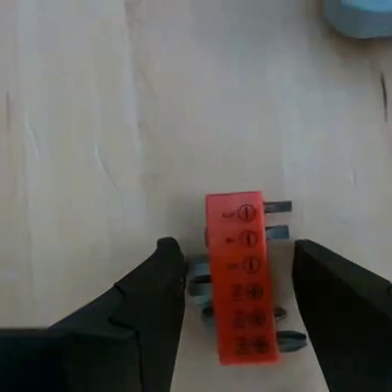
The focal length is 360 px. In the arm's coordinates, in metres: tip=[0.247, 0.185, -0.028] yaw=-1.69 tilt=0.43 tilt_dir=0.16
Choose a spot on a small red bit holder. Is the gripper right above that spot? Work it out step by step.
Small red bit holder: at (242, 277)
Spot straight below the gripper: (247, 257)
Gap right in the image ~ -0.002 m
Gap up in the image ~ -0.003 m
Image right, in the arm's axes = (cos(yaw), sin(yaw)) = (cos(-1.69), sin(-1.69)) = (-0.119, -0.993)
Image up, in the arm's axes = (-sin(yaw), cos(yaw)) = (0.993, -0.119)
Move = gap right * image right + gap up * image up = -0.002 * (-0.119, -0.993) + (-0.003) * (0.993, -0.119) = (-0.003, 0.002) m
Goal = tip + move = (0.247, 0.185) + (-0.003, 0.002) = (0.244, 0.187) m
Length of the move = sqrt((-0.003)**2 + 0.002**2) = 0.004 m
Lined up (within 0.02 m)? 0.004 < 0.02, so yes
